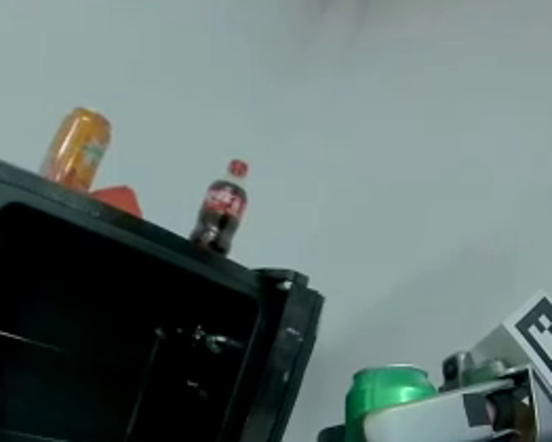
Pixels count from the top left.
Does the camera see pixel (116, 148) from a shorter distance than pixel (251, 377)? (Y/N)

N

Given pixel (346, 87) and pixel (281, 255), return the one closer to the camera.

pixel (281, 255)

Farther one, pixel (466, 377) or pixel (346, 337)?

pixel (346, 337)

From this vantage point, how far off is pixel (485, 230)? Round it.

67 cm

Distance from pixel (466, 377) to pixel (281, 255)? Round it.

74 cm

How far from pixel (116, 148) is pixel (346, 337)? Round it.

68 cm

